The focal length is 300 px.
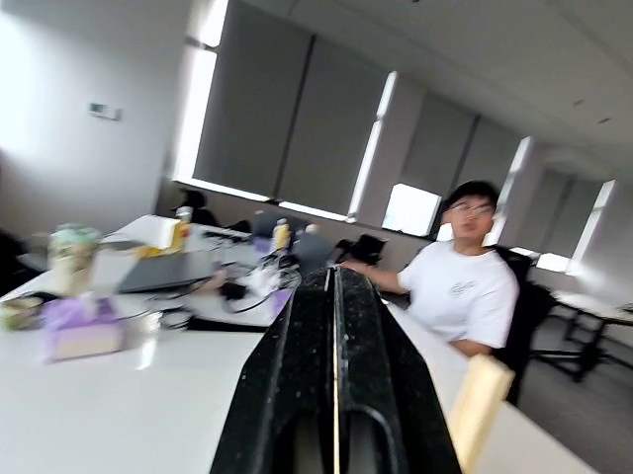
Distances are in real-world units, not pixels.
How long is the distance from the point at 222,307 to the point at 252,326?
0.406ft

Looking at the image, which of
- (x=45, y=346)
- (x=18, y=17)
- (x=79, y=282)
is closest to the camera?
(x=45, y=346)

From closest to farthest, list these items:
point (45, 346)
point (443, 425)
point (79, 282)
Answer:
point (443, 425)
point (45, 346)
point (79, 282)

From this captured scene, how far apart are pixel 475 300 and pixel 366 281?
109.5 centimetres

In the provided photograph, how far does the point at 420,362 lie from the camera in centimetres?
6.2

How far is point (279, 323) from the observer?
0.225 feet

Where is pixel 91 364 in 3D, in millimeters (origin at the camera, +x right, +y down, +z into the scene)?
(-385, 178, 491)

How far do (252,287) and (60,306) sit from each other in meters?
0.521

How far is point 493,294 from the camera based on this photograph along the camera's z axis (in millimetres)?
1010

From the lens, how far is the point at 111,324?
1.711ft

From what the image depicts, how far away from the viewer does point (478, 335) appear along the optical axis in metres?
1.027

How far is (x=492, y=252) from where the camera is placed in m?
1.077

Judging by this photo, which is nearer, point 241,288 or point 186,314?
point 186,314

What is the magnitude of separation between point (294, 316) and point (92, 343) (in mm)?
600

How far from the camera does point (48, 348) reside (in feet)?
1.583

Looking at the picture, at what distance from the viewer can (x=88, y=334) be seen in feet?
1.638

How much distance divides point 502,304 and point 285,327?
44.01 inches

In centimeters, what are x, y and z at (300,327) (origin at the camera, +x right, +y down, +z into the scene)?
(-0.6, 1.6, 6.6)

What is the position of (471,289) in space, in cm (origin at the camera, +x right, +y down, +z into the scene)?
(50.3, 11.7, 104.9)

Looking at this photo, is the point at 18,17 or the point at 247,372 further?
the point at 18,17

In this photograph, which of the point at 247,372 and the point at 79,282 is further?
the point at 79,282

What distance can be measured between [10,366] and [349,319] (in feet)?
2.041

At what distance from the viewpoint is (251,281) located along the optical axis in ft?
3.324
